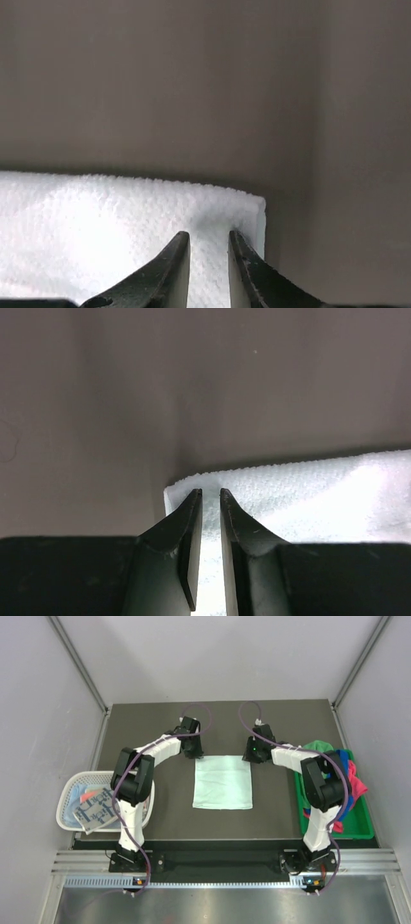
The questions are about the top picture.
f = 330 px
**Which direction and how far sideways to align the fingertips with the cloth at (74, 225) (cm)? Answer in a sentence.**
Centering the tool tip on the cloth at (74, 225) calls for a sideways translation of 7.4 centimetres left.

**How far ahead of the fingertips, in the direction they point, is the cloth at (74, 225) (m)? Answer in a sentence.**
The forward distance from the fingertips along the gripper's axis to the cloth at (74, 225) is 0.022 metres.

